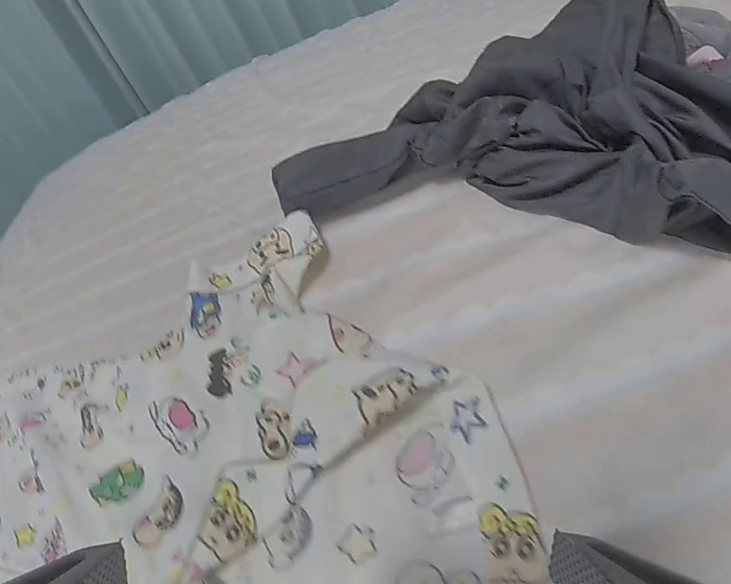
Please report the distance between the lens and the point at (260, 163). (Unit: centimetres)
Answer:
61.4 centimetres
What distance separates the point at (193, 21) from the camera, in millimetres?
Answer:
1210 millimetres
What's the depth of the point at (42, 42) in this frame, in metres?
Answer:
1.131 metres
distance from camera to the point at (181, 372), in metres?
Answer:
0.361 metres
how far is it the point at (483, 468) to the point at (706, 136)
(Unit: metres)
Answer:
0.285 metres
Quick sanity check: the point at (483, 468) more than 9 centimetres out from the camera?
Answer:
Yep
